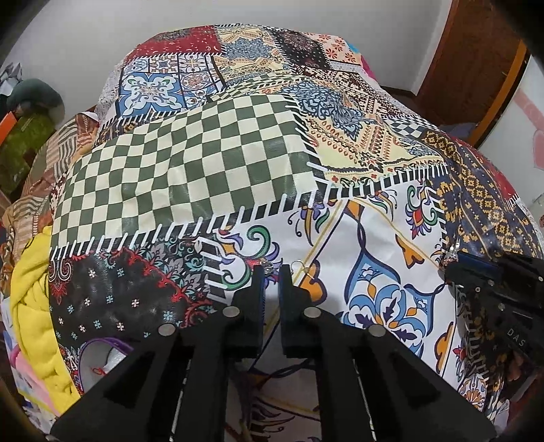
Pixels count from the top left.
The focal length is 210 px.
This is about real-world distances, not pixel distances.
The distance of the spot at (128, 276) from the spot at (292, 394) is about 129 mm.
Along the camera's viewing axis, the spot at (303, 306) is 87 mm out.
The depth at the spot at (396, 194) is 139 mm.
From the lens, the spot at (128, 276) is about 115 mm away.
Relative to the camera, the spot at (292, 394) sits at a depth of 89 mm.
The estimated distance from the spot at (398, 72) to the spot at (351, 95) is 1753 mm.
